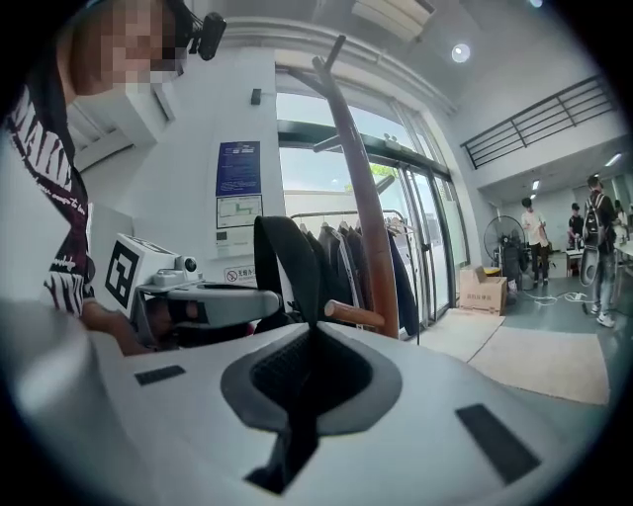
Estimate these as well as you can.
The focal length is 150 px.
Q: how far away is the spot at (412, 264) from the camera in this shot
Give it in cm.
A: Estimated at 119.2cm.
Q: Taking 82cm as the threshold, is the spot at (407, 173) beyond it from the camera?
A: Yes
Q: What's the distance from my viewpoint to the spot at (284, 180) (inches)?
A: Close to 52.6in.
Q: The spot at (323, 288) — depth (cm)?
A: Somewhere near 72.4cm.
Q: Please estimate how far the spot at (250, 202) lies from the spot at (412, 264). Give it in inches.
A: Straight line: 54.4in.
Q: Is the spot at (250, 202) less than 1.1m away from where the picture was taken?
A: Yes
